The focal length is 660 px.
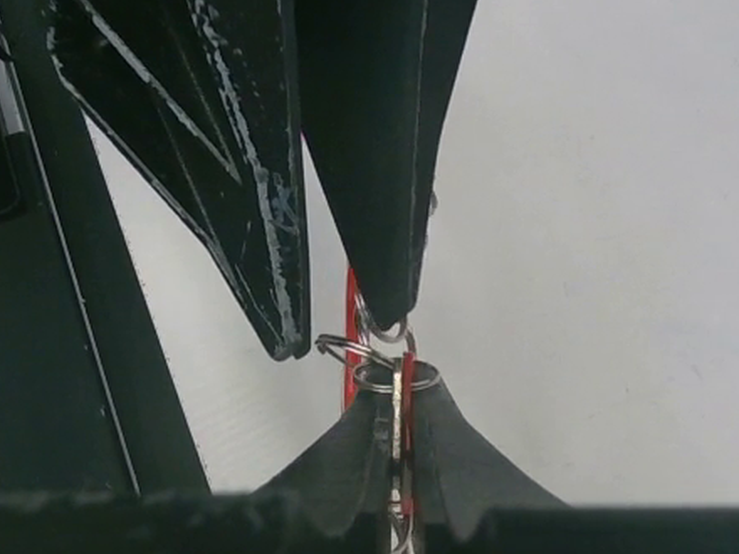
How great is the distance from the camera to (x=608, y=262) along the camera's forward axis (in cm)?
39.1

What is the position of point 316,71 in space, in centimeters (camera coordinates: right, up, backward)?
(-1.0, 4.0, -13.1)

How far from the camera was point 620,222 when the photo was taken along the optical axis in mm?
406

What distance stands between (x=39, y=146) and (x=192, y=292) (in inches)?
6.07

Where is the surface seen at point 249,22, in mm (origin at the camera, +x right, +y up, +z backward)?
(-18, 38, -101)

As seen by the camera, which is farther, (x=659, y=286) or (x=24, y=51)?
(x=24, y=51)

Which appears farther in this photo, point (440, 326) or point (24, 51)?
point (24, 51)

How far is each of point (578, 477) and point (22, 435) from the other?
0.286 m

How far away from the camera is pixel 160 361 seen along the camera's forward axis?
0.362 metres

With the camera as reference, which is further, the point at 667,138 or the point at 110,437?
the point at 667,138

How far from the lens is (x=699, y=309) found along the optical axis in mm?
376

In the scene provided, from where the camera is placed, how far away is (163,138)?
0.136m

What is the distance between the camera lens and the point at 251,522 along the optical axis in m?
0.033

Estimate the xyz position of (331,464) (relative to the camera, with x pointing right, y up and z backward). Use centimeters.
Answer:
(-0.5, -2.6, -8.9)

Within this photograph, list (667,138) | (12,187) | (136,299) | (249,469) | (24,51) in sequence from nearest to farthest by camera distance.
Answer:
(249,469)
(136,299)
(12,187)
(667,138)
(24,51)

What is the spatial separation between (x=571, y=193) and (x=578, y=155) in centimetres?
3.3

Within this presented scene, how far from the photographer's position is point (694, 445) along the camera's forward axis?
33.7 centimetres

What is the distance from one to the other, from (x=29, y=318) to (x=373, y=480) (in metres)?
0.345

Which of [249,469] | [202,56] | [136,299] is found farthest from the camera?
[136,299]

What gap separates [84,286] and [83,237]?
0.034m

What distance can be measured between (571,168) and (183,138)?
34.1 cm

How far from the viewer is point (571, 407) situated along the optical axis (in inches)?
13.71

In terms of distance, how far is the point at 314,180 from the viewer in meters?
0.426
